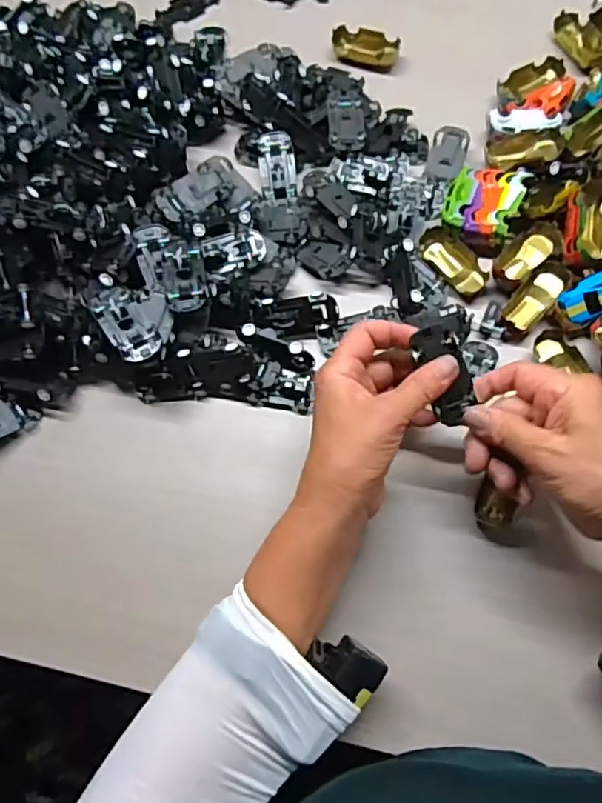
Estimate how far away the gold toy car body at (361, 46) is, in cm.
55.9
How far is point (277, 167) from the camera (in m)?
0.503
